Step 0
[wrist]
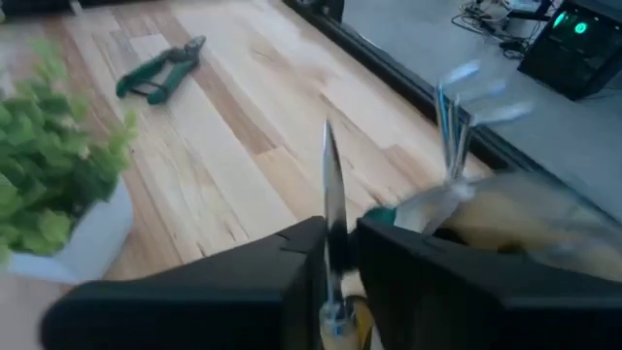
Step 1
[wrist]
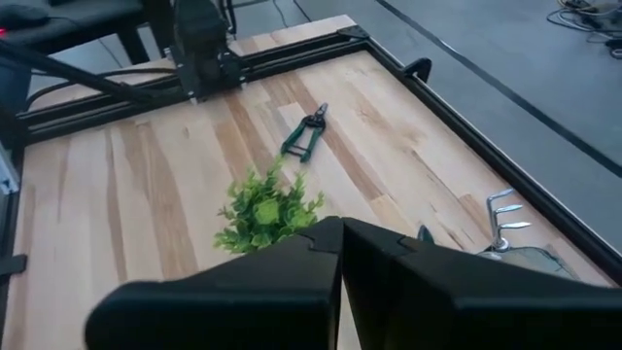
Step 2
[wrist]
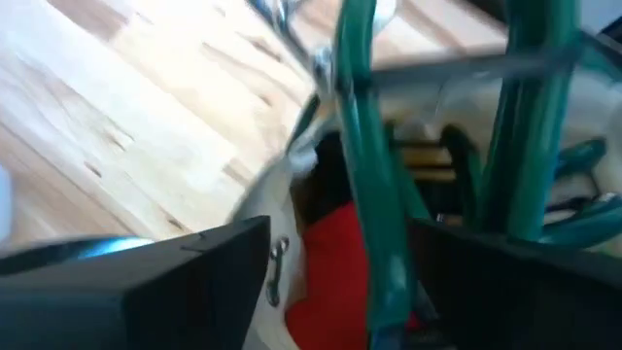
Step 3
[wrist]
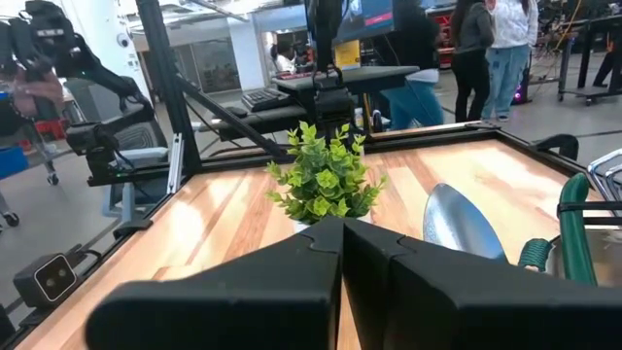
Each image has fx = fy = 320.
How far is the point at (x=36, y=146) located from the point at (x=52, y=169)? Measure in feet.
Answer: Going straight from the point at (x=36, y=146) to the point at (x=52, y=169) covers 1.2 ft.
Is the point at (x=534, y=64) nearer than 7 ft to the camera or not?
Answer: No
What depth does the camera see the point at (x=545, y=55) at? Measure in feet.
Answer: The camera sees the point at (x=545, y=55) at a depth of 13.7 ft.
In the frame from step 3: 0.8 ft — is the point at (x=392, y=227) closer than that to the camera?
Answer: No
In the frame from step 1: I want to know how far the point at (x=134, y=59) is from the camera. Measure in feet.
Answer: From the lens, the point at (x=134, y=59) is about 4.4 ft away.
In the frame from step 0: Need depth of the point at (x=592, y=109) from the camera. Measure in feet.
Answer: The depth of the point at (x=592, y=109) is 7.1 ft.
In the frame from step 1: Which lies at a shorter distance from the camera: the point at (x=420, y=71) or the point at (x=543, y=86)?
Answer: Of the point at (x=420, y=71) and the point at (x=543, y=86), nearest the camera position is the point at (x=420, y=71).
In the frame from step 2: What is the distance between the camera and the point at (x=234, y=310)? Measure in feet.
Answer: The depth at the point at (x=234, y=310) is 0.3 ft.
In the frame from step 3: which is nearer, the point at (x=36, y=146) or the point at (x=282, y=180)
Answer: Between the point at (x=36, y=146) and the point at (x=282, y=180), the lens is nearest to the point at (x=282, y=180).
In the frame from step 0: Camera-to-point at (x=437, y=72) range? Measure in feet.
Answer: The depth of the point at (x=437, y=72) is 7.3 ft.
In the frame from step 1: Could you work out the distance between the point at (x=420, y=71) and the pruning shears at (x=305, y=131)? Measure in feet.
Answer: distance from the point at (x=420, y=71) to the pruning shears at (x=305, y=131) is roughly 1.0 ft
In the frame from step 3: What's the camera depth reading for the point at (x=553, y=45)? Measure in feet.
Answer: Relative to the camera, the point at (x=553, y=45) sits at a depth of 13.3 ft.
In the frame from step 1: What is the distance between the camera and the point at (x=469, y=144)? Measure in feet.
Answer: The point at (x=469, y=144) appears at a camera distance of 1.8 ft.
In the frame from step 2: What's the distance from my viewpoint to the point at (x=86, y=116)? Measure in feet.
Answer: In camera coordinates, the point at (x=86, y=116) has a depth of 0.8 ft.
